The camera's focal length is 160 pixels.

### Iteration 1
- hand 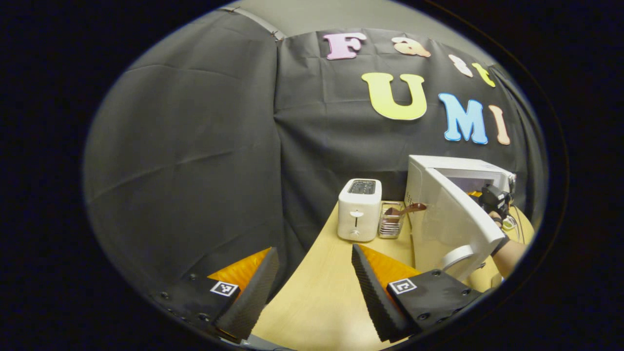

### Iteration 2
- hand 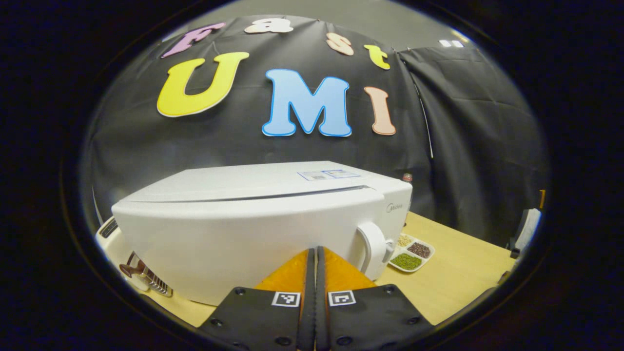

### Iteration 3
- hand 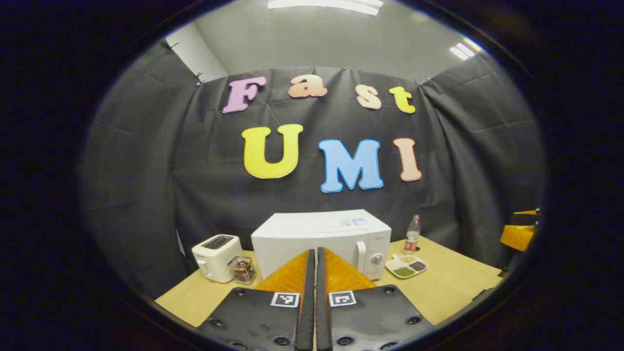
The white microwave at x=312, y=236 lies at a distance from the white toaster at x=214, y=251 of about 38.5cm.
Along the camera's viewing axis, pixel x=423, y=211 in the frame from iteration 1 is 38.5cm out.
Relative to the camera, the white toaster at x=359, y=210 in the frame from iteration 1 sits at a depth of 45.5cm.
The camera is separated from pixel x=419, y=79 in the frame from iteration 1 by 55.8cm.
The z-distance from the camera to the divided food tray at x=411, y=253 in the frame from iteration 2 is 34.9cm.
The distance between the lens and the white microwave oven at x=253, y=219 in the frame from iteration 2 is 12.4cm.
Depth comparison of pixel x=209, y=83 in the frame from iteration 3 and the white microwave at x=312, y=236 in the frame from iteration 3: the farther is pixel x=209, y=83 in the frame from iteration 3.
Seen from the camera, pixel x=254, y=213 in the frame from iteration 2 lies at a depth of 12.5cm.
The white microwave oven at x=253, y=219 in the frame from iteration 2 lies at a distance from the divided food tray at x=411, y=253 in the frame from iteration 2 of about 46.8cm.
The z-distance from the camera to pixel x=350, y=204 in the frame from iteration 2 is 15.5cm.
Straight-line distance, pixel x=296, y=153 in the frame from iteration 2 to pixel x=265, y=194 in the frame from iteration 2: 42.3cm.
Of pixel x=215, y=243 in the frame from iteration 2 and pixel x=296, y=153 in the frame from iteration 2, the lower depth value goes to pixel x=215, y=243 in the frame from iteration 2.
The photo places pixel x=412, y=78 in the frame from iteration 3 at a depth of 101.2cm.
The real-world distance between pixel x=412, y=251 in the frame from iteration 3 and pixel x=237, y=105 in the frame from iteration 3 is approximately 146.8cm.
